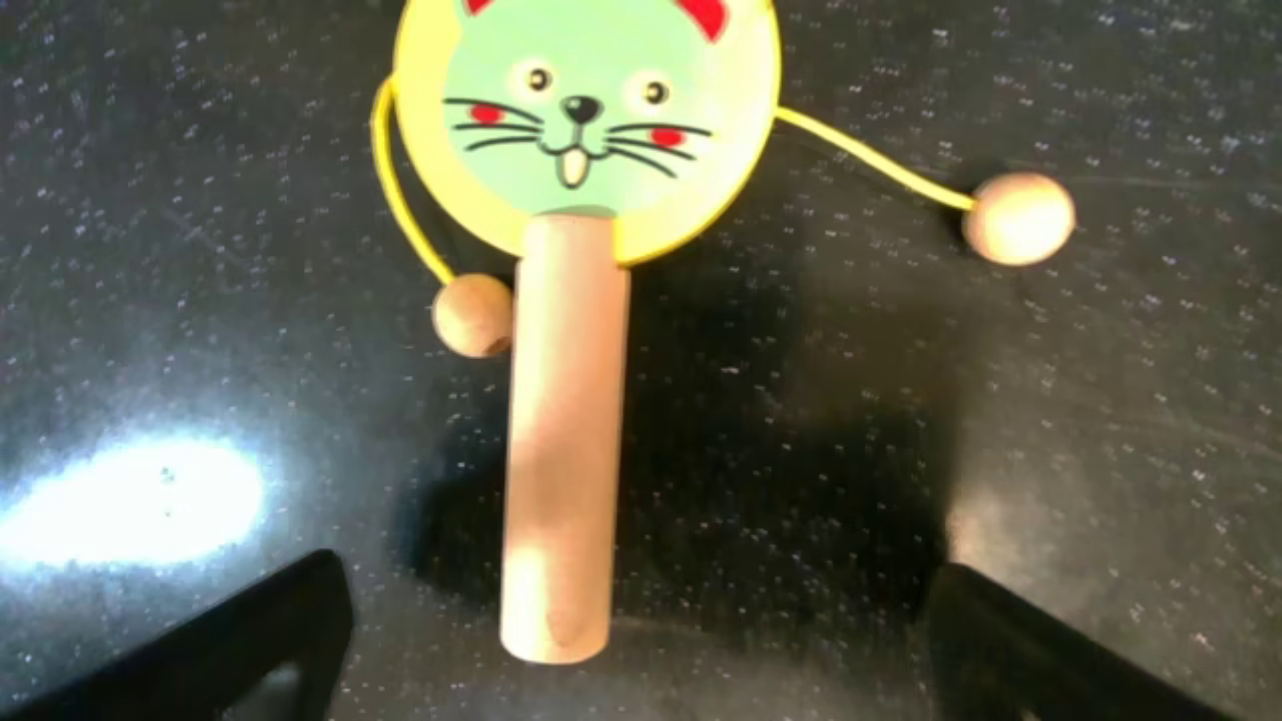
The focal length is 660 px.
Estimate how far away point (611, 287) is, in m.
0.085
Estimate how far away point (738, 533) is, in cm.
10.0
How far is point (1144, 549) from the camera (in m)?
0.095
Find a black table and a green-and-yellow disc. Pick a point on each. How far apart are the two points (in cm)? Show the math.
Black table: pixel (161, 301), depth ~ 10.4 cm
Green-and-yellow disc: pixel (581, 171), depth ~ 8.5 cm
Difference across the image ~ 7.0 cm
Depth difference = 10.4 - 8.5 = 1.9 cm
Total distance = sqrt(difference across the image**2 + depth difference**2) = sqrt(7.0**2 + 1.9**2) = 7.3 cm
